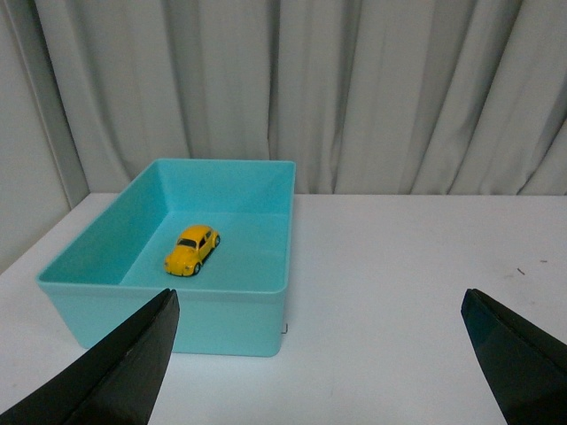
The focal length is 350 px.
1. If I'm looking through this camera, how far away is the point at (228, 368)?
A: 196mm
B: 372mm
B: 372mm
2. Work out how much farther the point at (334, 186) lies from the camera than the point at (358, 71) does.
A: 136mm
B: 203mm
A: 136mm
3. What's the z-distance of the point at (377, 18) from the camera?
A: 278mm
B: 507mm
B: 507mm
